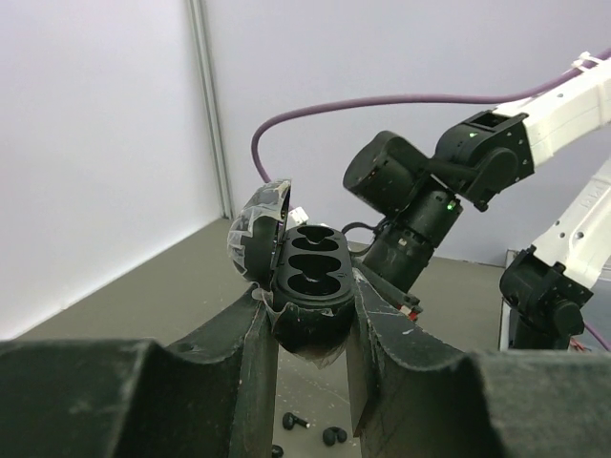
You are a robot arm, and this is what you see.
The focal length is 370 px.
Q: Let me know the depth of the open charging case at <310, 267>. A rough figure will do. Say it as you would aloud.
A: Thirteen centimetres
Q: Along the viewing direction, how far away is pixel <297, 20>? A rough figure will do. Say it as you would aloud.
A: Seventy-eight centimetres
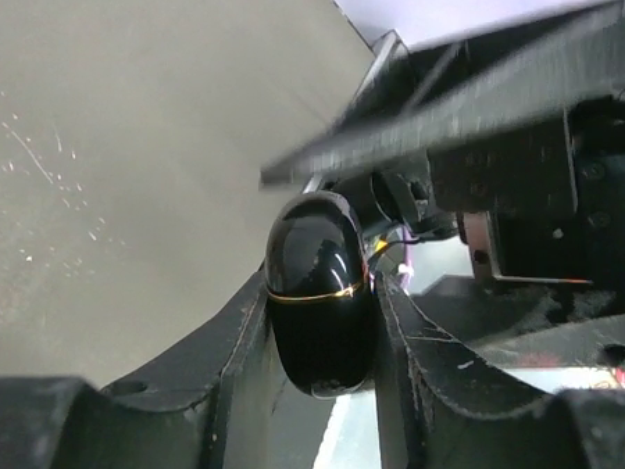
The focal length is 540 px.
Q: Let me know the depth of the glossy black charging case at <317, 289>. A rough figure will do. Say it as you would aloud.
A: Eleven centimetres
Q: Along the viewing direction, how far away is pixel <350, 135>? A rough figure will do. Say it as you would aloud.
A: Fourteen centimetres
